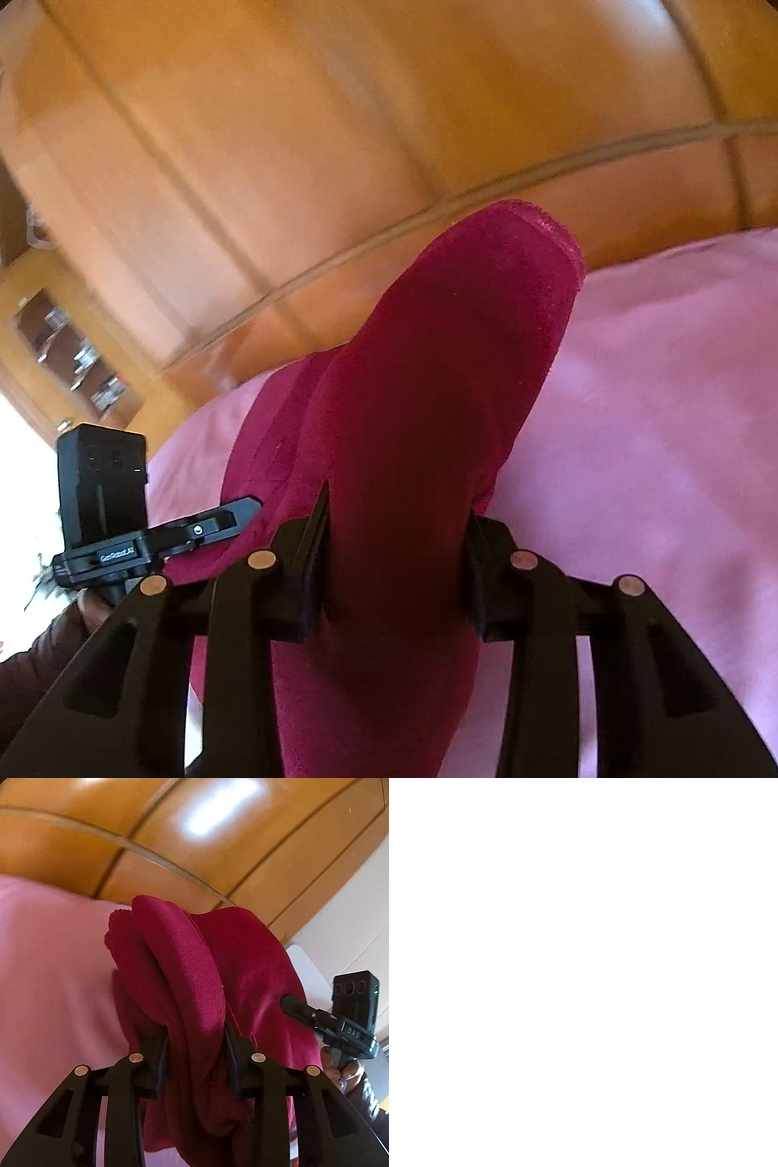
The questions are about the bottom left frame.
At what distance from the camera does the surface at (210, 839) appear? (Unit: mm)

398 mm

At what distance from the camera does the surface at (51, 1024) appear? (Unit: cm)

13.2 cm

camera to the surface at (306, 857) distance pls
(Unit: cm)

55.6 cm

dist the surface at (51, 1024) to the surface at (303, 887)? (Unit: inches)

39.8 in

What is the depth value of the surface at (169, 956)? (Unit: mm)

112 mm

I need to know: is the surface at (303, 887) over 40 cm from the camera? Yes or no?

yes

